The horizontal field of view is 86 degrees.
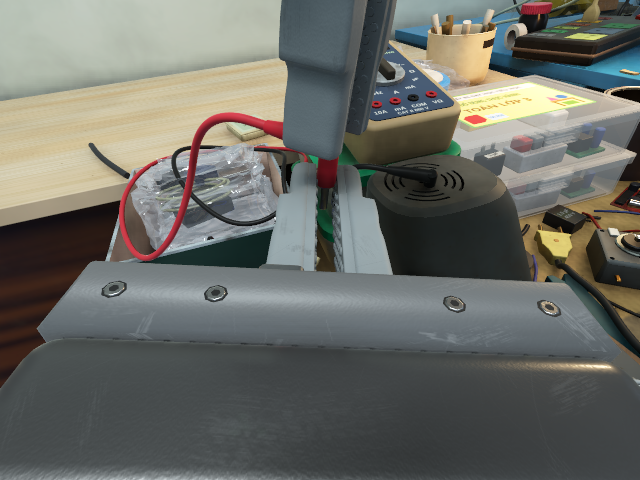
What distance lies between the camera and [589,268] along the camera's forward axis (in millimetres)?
336

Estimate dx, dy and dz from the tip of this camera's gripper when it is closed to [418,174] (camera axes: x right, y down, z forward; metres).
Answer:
(0.066, -0.018, 0.076)

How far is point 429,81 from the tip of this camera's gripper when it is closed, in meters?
0.199

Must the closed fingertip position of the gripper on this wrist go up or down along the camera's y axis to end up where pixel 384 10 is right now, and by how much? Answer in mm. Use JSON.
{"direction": "up", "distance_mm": 50}

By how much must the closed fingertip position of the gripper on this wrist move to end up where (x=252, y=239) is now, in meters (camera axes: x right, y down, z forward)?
(-0.056, 0.026, 0.114)

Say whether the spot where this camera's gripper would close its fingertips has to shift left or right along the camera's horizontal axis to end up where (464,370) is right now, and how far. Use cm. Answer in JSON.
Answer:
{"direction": "right", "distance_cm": 2.3}

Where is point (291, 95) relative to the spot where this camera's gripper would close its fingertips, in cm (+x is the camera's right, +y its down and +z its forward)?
(-1.1, -2.0, -5.1)

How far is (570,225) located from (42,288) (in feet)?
2.208

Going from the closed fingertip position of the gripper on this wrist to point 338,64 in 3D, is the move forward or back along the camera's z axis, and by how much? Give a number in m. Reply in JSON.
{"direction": "back", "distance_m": 0.065}

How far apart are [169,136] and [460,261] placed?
0.463 m

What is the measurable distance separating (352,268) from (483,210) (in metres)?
0.167

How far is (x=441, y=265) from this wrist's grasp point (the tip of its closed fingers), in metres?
0.116

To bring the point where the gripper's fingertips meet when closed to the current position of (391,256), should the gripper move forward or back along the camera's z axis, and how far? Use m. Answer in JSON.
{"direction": "forward", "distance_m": 0.099}

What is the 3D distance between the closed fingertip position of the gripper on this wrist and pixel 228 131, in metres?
0.404

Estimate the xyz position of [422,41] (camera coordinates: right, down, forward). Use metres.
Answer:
(0.259, -0.502, 0.871)

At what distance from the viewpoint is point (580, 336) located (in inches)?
2.71

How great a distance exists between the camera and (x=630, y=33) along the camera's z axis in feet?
1.846

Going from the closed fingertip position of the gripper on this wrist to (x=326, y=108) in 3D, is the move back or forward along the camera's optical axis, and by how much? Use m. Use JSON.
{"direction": "back", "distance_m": 0.054}

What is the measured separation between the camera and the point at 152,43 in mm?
833

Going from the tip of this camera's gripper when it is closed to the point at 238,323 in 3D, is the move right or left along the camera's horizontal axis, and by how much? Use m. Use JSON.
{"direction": "left", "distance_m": 0.018}
